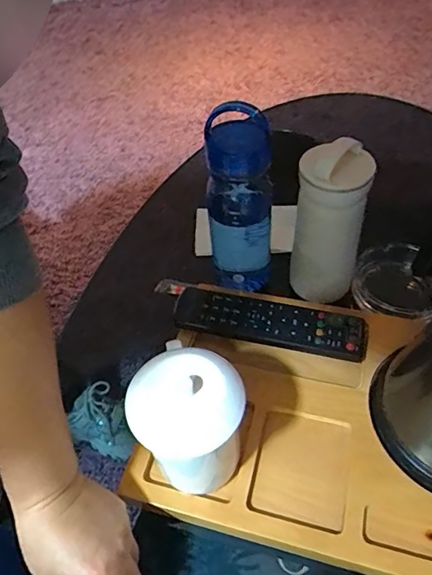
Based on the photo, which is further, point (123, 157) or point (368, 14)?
point (368, 14)

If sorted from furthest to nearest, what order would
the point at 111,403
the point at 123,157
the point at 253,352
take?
the point at 123,157 > the point at 111,403 > the point at 253,352

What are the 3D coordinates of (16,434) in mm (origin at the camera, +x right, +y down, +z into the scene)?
(-128, 94, 296)

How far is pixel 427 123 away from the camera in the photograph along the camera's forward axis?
82.4cm

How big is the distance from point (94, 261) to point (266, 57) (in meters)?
1.33

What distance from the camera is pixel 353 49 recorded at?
2.05m

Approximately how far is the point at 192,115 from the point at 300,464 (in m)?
1.44

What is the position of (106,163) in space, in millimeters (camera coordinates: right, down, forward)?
(-343, -391, 1449)

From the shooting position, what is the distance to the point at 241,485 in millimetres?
384

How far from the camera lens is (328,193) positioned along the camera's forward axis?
0.42 m

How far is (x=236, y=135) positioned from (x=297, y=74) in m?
1.54

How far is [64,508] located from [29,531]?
2.7 cm

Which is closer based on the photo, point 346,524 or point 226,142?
point 346,524

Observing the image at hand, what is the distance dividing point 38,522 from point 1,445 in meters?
0.06

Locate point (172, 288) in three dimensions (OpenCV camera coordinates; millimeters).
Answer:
(-53, 1, 561)

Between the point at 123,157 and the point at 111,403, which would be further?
the point at 123,157

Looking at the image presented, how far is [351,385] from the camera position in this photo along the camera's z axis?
17.23 inches

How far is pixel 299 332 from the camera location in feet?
1.50

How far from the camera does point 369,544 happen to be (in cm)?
34.9

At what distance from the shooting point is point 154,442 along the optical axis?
31.2 cm

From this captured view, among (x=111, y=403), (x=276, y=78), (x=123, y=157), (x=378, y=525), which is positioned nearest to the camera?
(x=378, y=525)

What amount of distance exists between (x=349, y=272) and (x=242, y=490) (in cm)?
26.6

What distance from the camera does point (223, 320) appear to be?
46.5 cm
